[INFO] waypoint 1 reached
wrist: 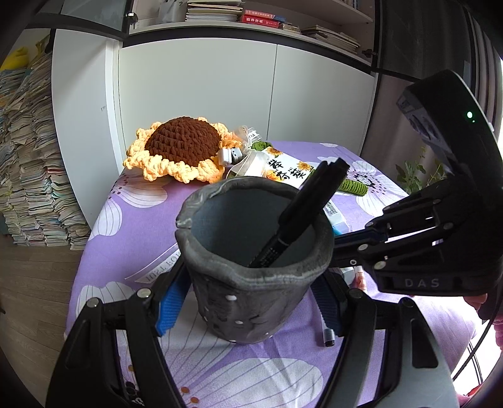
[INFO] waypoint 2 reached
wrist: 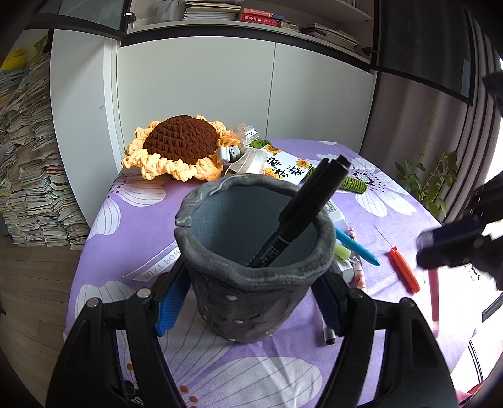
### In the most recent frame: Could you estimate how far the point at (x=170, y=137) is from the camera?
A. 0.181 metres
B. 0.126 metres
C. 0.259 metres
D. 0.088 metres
C.

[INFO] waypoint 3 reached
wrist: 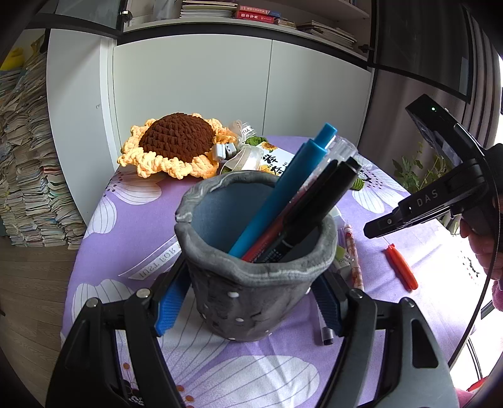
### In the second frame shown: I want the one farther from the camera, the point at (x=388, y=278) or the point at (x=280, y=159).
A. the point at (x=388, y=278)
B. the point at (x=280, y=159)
B.

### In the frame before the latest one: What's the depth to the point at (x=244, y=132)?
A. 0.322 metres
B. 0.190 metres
A.

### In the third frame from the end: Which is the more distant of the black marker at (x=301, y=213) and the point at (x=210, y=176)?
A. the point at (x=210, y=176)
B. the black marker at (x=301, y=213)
A.

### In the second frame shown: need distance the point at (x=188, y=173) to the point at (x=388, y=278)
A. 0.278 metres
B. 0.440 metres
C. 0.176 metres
A.

